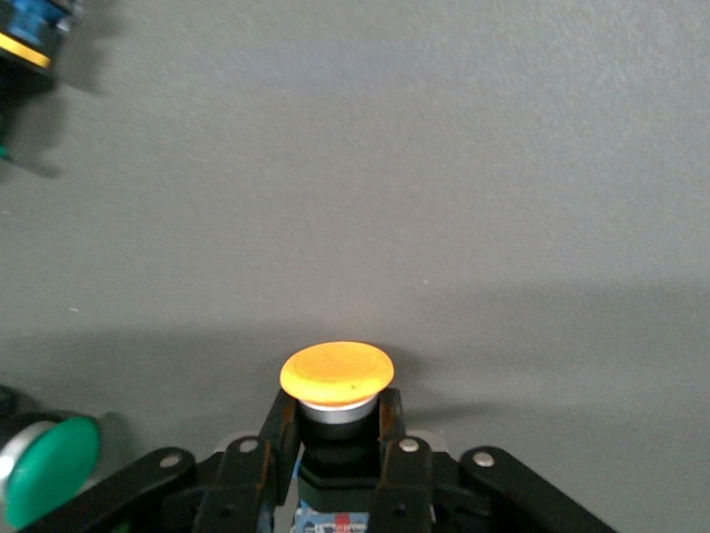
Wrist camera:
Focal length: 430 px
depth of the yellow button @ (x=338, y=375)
The camera is 5.8 inches from the yellow button @ (x=338, y=375).
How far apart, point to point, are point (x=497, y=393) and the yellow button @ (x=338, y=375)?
Looks like 2.7 inches.
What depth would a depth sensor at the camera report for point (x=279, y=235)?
6.5 inches, roughly.
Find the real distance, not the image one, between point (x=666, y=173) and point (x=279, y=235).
They're about 5.7 inches apart.
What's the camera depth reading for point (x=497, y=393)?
Around 6.8 inches.
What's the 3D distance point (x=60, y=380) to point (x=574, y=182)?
Roughly 8.7 inches in a straight line.
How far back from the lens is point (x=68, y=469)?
Somewhere near 6.3 inches.
